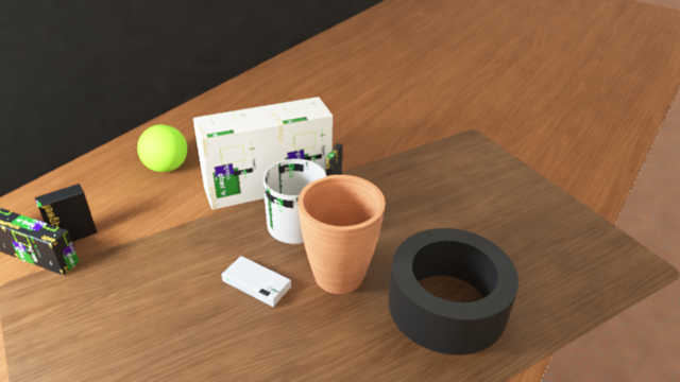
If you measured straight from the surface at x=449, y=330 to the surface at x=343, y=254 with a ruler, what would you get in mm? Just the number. 109
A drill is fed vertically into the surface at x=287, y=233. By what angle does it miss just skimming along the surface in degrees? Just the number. 1
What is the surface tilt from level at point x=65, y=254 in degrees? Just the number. 90
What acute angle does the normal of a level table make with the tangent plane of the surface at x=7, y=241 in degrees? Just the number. 0
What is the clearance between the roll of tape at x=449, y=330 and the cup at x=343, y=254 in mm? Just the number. 18
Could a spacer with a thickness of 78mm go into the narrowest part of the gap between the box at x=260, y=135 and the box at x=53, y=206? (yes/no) Yes
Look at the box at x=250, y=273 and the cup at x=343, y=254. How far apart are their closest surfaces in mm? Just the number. 22
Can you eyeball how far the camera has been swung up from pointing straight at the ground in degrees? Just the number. 52
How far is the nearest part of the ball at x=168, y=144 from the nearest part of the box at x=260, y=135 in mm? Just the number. 39
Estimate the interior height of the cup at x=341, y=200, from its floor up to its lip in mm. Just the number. 89
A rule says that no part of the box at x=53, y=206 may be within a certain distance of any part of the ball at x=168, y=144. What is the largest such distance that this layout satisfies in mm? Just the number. 91
